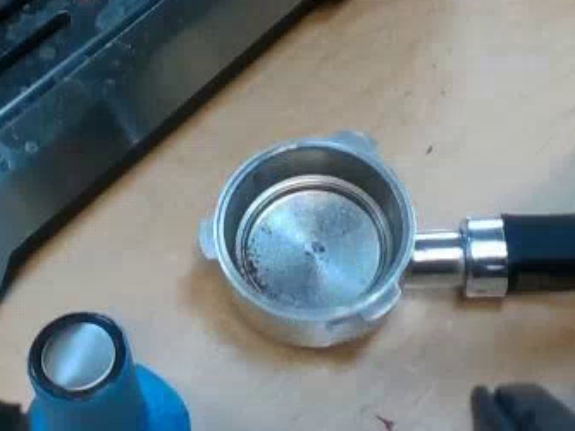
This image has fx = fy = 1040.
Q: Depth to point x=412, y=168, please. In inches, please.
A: 14.7 in
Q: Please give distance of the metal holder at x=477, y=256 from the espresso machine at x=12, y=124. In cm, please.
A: 14.7 cm
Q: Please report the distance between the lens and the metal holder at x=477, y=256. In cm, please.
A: 32.7 cm
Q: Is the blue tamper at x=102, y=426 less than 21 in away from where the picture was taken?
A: Yes
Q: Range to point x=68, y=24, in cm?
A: 32.9 cm
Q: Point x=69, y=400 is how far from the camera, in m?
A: 0.247 m
